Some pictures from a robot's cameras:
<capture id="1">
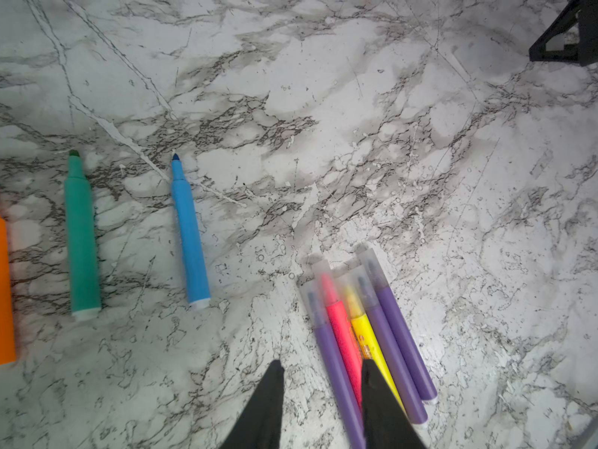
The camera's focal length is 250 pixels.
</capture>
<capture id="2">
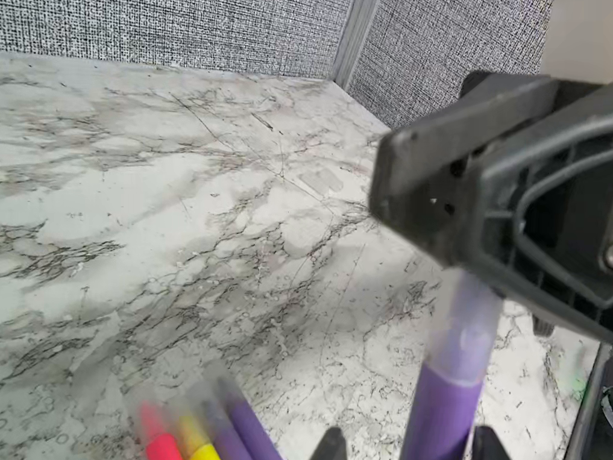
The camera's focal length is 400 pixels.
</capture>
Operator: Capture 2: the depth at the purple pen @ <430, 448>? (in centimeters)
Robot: It's about 8.3 centimeters away.
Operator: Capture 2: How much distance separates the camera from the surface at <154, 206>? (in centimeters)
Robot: 42.8 centimeters.
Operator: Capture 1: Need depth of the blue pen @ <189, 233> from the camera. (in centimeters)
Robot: Its depth is about 20.4 centimeters.
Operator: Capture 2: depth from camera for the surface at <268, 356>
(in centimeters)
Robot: That's 33.8 centimeters.
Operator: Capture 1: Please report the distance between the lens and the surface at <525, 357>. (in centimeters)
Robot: That's 23.2 centimeters.
